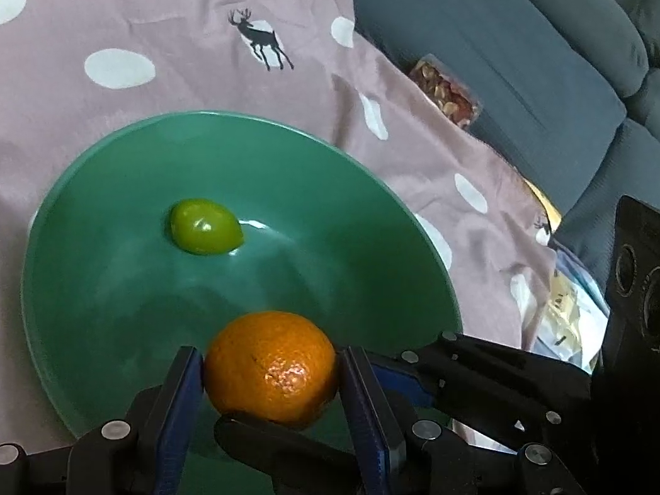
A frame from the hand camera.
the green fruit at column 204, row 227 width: 4.3 cm.
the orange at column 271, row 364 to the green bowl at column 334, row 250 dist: 16.1 cm.
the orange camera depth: 10.7 cm.
